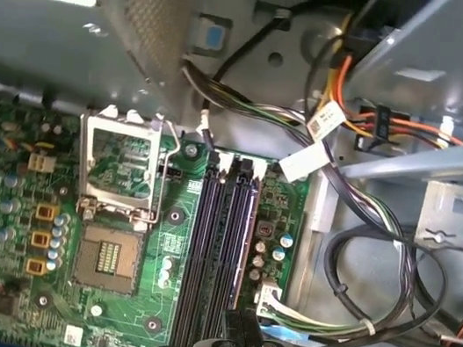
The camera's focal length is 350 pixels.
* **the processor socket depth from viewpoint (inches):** 9
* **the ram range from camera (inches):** 9
